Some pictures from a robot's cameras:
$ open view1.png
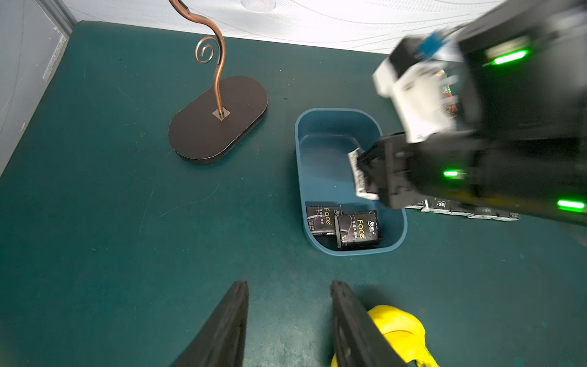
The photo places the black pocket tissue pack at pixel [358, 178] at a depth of eleven inches.
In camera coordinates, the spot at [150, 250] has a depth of twelve inches.
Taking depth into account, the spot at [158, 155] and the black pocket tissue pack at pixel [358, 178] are fourteen inches apart.
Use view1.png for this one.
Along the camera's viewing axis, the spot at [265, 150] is sixteen inches out.
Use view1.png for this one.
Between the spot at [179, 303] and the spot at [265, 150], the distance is ten inches.
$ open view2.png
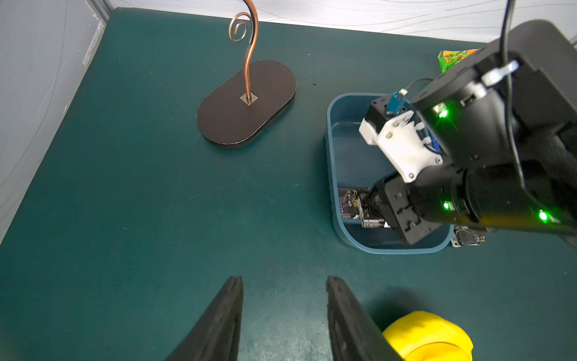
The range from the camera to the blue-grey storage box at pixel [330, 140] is twelve inches.
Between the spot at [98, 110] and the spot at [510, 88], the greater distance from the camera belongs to the spot at [98, 110].
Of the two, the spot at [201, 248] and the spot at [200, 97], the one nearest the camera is the spot at [201, 248].
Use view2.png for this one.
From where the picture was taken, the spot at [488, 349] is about eleven inches away.
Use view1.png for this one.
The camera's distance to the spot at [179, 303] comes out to eleven inches.
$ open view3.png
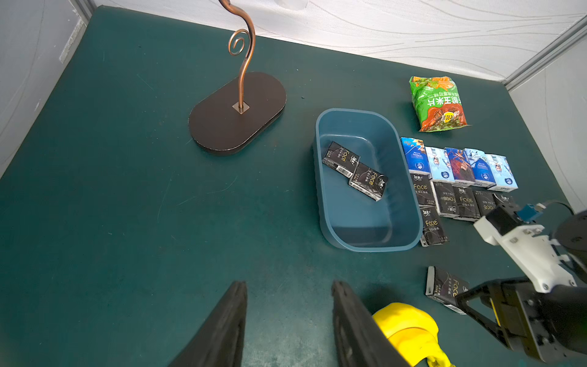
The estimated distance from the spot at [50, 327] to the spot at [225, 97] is sixteen inches.
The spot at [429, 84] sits nineteen inches from the camera.
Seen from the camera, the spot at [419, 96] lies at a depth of nineteen inches.
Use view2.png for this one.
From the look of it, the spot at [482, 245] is thirteen inches from the camera.
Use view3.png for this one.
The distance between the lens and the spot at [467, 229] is sixteen inches.
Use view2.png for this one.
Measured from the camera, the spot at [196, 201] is thirteen inches away.
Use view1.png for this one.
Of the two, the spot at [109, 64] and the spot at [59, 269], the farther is the spot at [109, 64].
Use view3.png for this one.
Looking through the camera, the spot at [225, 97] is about sixteen inches away.
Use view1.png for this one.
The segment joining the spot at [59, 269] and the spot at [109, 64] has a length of fifteen inches.
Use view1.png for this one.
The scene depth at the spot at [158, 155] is fifteen inches.
